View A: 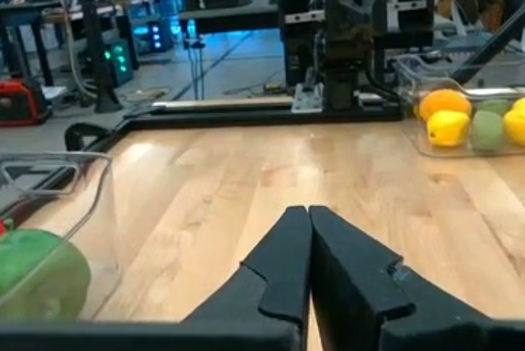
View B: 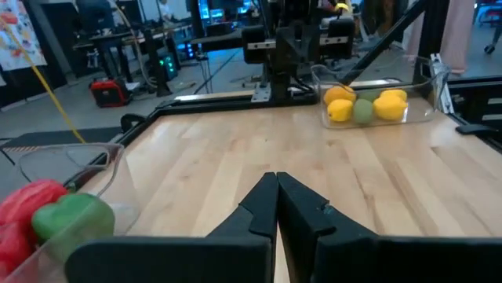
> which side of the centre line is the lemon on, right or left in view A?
right
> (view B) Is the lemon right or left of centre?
right
